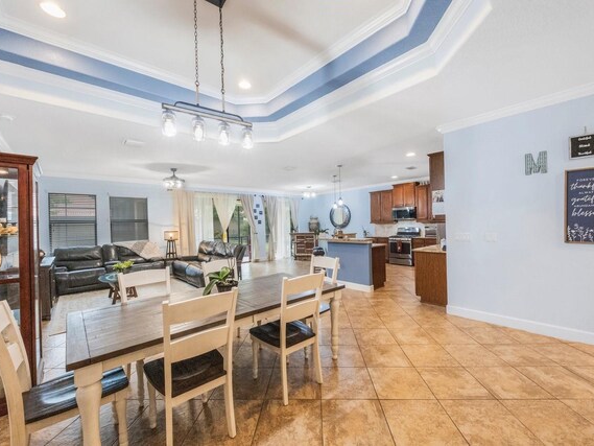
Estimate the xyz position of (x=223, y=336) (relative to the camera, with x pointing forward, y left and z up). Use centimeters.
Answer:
(160, 45, -70)

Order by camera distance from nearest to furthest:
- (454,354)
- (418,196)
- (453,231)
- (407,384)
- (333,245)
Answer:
(407,384) < (454,354) < (453,231) < (333,245) < (418,196)

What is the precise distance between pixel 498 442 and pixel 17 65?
4.71 m

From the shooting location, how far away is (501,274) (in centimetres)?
315

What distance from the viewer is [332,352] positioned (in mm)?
2660

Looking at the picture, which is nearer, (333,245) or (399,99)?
(399,99)

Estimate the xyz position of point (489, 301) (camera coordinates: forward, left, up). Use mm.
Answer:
(3267, -2439, -993)

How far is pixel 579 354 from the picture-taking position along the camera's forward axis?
2.46m

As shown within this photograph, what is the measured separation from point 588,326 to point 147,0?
4.95 metres

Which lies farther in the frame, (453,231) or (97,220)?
(97,220)

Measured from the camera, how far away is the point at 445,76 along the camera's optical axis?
2273mm

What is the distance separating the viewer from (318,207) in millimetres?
10641

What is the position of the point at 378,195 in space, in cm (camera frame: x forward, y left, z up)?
(844, -265, 88)

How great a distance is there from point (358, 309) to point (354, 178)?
437 cm

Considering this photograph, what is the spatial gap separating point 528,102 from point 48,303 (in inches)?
269

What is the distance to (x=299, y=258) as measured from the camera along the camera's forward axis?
9.77 m

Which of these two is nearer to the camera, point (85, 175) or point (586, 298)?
point (586, 298)

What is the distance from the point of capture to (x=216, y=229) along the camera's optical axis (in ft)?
28.3

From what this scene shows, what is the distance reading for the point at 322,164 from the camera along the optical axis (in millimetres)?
5553

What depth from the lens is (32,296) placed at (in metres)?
2.10

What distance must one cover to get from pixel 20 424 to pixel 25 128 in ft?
11.9

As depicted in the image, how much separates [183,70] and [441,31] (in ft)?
8.11

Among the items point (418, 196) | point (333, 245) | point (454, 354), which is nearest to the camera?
point (454, 354)
